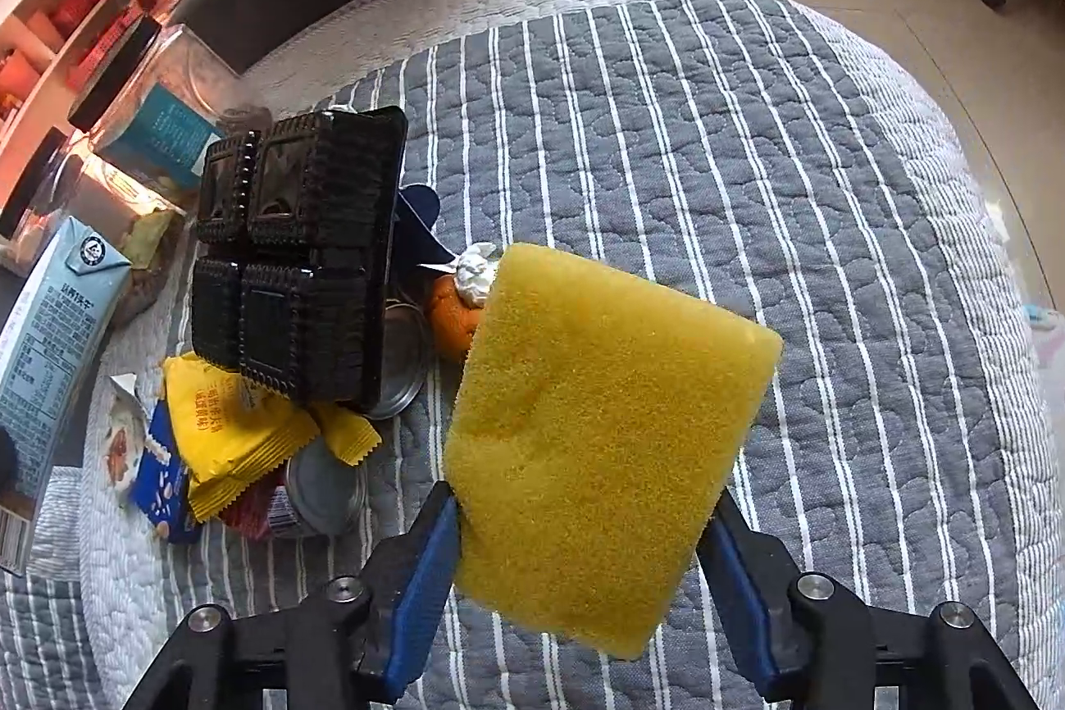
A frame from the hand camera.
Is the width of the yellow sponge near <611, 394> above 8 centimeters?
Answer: nope
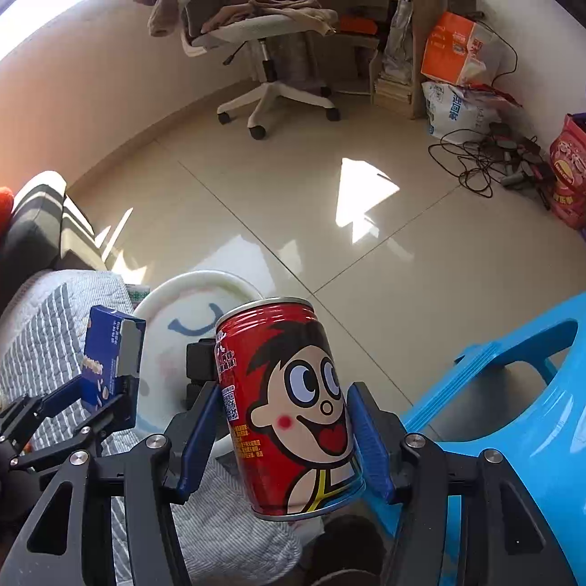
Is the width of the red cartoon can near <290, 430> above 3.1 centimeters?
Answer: yep
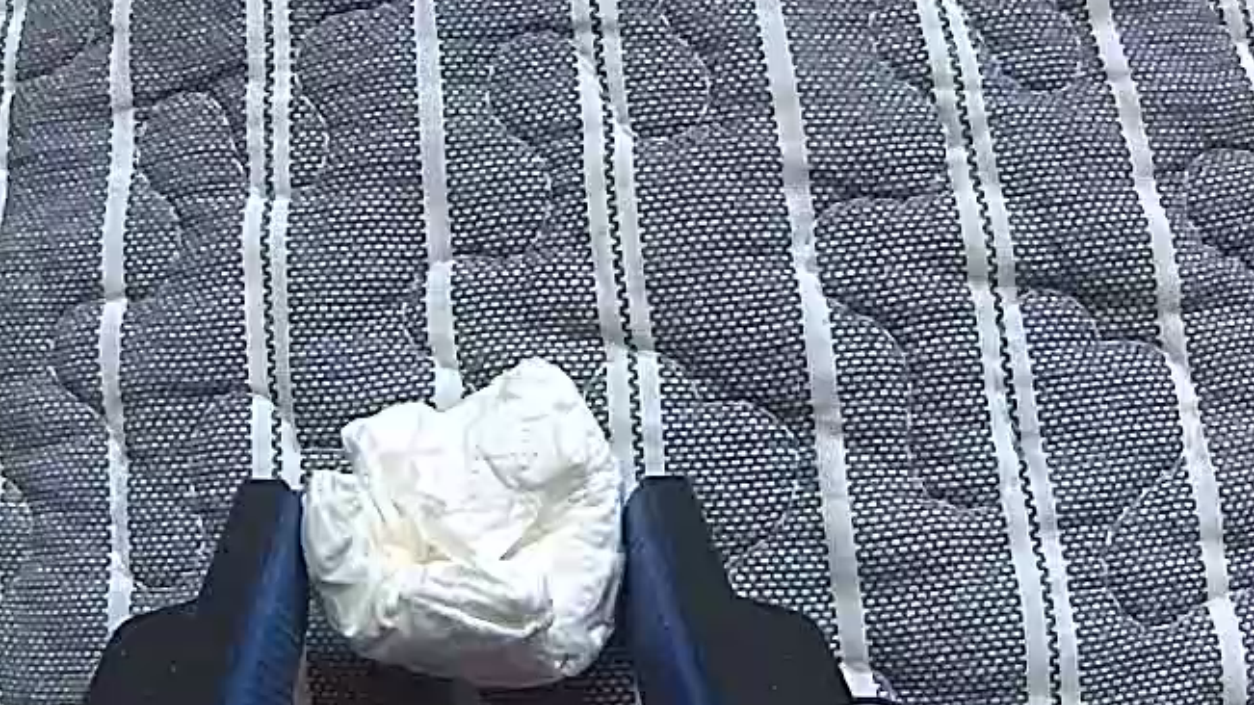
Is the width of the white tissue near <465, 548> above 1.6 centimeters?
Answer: yep
